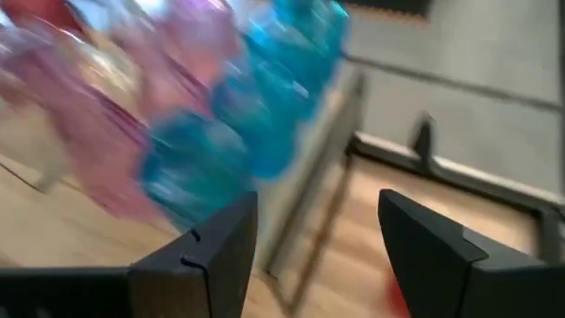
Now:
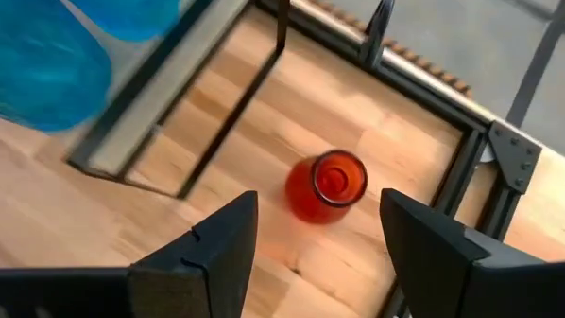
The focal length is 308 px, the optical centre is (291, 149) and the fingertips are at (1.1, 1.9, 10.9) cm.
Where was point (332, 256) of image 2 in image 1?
out of view
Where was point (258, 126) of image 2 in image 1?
[349, 241]
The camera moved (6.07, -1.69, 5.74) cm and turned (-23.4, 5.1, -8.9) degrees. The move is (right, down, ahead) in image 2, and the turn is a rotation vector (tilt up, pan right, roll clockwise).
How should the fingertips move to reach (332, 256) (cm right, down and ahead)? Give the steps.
In image 1: out of view, so can't triangulate
Depth by eye ~ 31.1 cm
Right of the camera = (x - centre x) * depth / focal length = (332 - 291) * 31.1 / 308 = 4.1 cm
Down from the camera = (y - centre y) * depth / focal length = (256 - 149) * 31.1 / 308 = 10.8 cm
Offset = (right, down, depth) - fingertips = (4.1, 10.8, 31.1) - (1.1, 1.9, 10.9) = (3.0, 8.9, 20.2) cm
Would closing now pinch that exact spot? no
